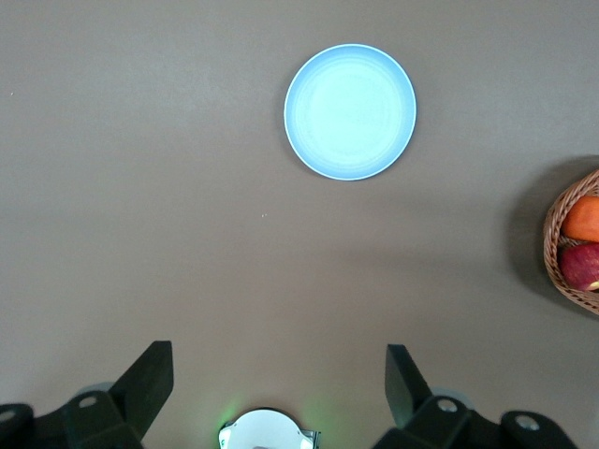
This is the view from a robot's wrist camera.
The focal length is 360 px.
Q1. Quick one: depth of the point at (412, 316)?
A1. 65.1 cm.

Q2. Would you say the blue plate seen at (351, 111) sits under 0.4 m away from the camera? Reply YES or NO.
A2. NO

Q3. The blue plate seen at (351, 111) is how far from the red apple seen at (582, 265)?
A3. They're about 40.6 cm apart.

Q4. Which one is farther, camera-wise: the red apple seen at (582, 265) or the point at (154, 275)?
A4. I'd go with the point at (154, 275).

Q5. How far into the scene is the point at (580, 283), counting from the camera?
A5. Looks like 52.8 cm.

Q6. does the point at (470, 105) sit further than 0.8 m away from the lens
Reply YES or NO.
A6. NO

